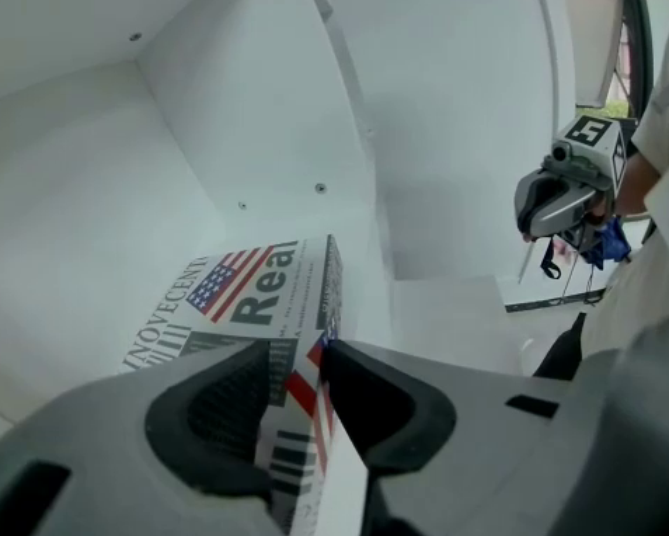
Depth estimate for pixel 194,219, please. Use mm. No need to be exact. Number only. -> 248
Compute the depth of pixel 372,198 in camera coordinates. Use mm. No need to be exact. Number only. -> 256
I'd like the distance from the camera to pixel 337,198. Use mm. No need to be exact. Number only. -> 258
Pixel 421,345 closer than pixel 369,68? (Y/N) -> N
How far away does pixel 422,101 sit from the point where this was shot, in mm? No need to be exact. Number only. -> 538
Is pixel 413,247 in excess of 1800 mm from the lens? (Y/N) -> N
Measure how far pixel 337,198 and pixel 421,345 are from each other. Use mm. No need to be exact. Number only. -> 748
